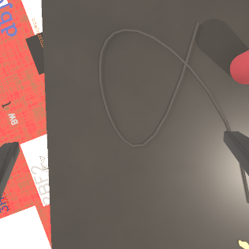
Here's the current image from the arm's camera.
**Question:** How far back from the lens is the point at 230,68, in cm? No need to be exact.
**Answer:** 41 cm.

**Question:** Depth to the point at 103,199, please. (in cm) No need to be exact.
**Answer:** 42 cm.

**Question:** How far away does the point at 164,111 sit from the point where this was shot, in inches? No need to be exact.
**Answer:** 16 in.

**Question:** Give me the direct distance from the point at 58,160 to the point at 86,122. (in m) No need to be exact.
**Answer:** 0.06 m.

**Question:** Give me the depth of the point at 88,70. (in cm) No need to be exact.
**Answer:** 42 cm.

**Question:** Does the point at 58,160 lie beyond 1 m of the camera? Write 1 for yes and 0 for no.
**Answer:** 0

